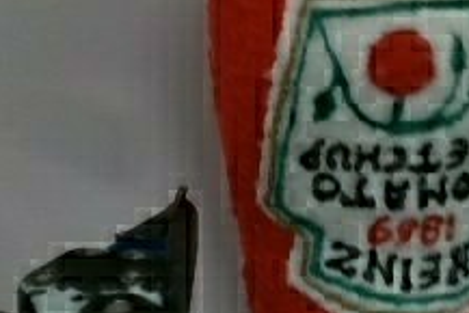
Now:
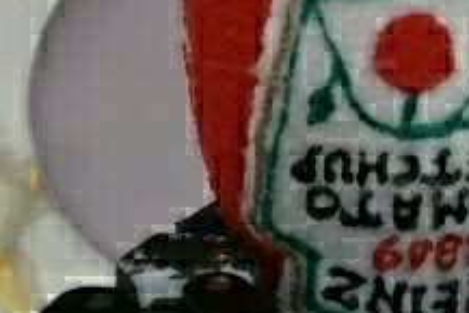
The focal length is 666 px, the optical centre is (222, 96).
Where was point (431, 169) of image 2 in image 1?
moved
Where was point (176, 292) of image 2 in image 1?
on the gripper
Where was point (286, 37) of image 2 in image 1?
moved
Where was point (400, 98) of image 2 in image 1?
moved
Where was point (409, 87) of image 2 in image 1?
moved
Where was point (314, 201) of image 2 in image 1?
moved
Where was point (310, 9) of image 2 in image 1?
moved
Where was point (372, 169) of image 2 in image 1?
moved
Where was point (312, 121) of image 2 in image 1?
moved
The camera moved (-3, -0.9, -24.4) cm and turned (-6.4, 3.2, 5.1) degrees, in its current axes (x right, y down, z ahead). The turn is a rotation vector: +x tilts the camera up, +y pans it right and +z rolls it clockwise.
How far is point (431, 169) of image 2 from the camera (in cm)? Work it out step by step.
In image 1: it moved, so can't triangulate
Depth by eye ≈ 12.0 cm
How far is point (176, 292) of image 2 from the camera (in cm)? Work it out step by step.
In image 1: it moves with the camera, so can't triangulate
Depth by eye ≈ 11.0 cm
